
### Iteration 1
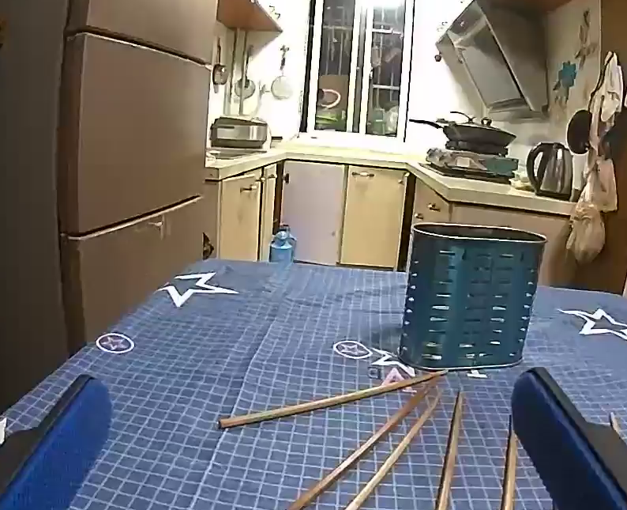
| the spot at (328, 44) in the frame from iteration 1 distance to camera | 340 cm. |

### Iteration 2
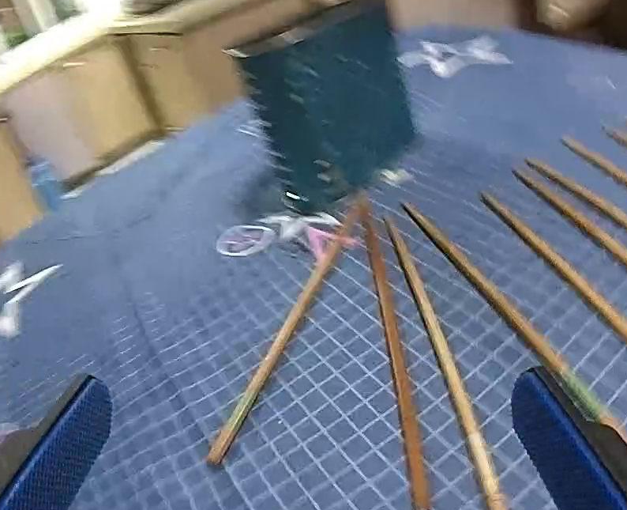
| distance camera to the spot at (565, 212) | 30 cm. |
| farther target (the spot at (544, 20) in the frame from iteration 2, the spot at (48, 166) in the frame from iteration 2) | The spot at (48, 166) in the frame from iteration 2. |

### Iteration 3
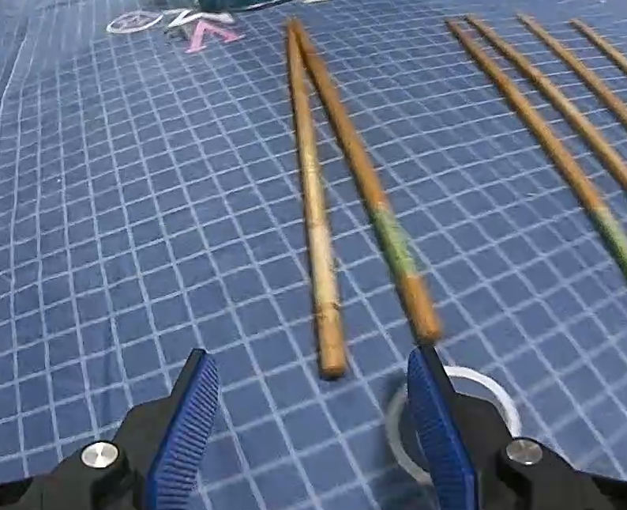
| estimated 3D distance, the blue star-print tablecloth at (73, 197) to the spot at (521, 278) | 18 cm. |
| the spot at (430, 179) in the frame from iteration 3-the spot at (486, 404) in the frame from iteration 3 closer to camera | The spot at (486, 404) in the frame from iteration 3. |
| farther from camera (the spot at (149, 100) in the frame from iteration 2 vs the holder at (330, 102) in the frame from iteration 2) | The spot at (149, 100) in the frame from iteration 2. |
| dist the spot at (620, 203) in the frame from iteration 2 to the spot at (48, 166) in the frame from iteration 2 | 265 cm. |
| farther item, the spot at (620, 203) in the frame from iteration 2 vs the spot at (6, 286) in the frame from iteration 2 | The spot at (6, 286) in the frame from iteration 2. |
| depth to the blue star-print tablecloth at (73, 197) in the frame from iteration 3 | 19 cm. |
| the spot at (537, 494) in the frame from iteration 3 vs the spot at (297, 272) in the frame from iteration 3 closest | The spot at (537, 494) in the frame from iteration 3. |
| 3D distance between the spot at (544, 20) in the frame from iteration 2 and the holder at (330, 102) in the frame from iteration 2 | 168 cm. |
